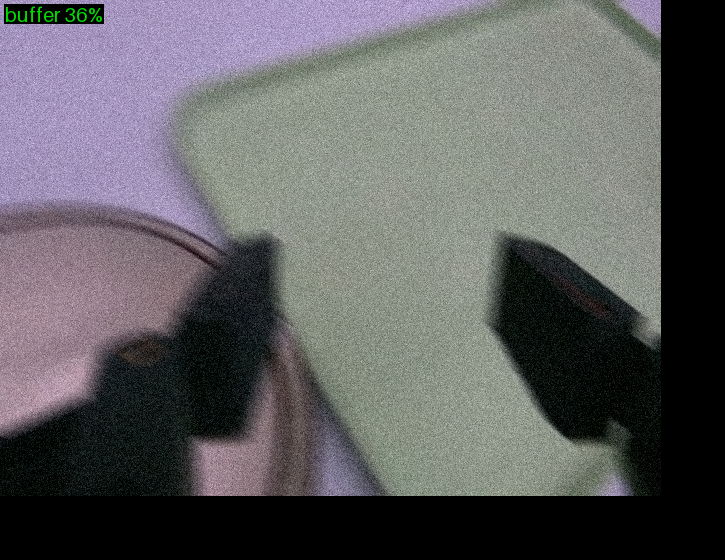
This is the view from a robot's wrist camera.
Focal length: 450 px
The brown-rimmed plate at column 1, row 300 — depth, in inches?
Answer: Approx. 7.0 inches
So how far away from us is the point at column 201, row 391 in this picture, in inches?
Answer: Approx. 2.9 inches
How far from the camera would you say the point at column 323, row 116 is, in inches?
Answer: Approx. 10.3 inches
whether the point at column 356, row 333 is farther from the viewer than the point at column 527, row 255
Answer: Yes
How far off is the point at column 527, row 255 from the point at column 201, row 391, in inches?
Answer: Approx. 2.6 inches
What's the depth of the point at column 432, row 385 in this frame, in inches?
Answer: Approx. 7.9 inches
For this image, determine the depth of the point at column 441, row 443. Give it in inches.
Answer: Approx. 7.4 inches
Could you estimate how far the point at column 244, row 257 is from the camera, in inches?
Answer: Approx. 3.6 inches
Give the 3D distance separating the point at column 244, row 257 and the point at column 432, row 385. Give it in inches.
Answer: Approx. 5.5 inches
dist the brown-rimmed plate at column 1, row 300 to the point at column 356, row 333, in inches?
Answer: Approx. 5.7 inches
